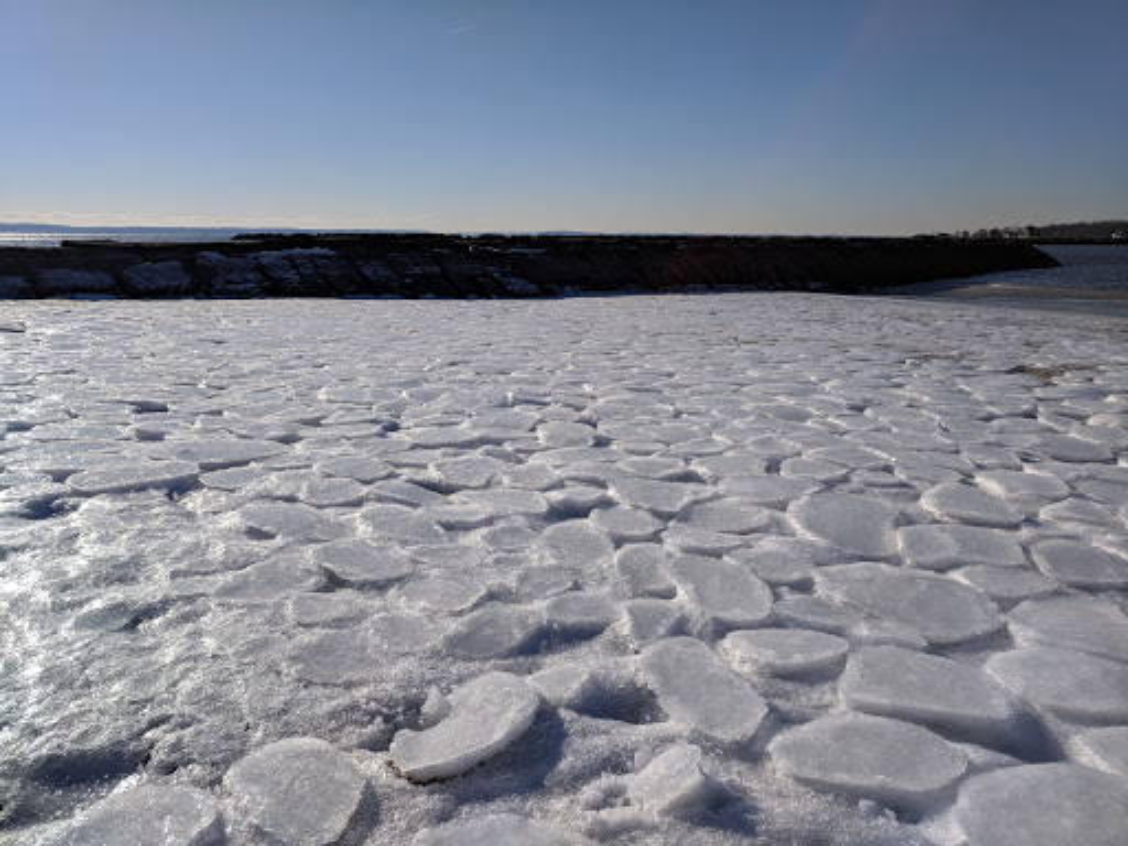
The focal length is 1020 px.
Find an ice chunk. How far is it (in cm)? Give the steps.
Pixel: (871, 761)
Edge pixels: (769, 743), (961, 774)
Size in pixels = sqrt((961 - 769)^2 + (774 - 743)^2) = 194 px
Real size ≈ 47.0 cm
Distance = focal length * real size / size in pixels = 1020 * 47.0 / 194 = 247.1 cm
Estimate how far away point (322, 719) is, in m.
2.64
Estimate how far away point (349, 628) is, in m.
3.07
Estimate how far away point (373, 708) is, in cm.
268.1
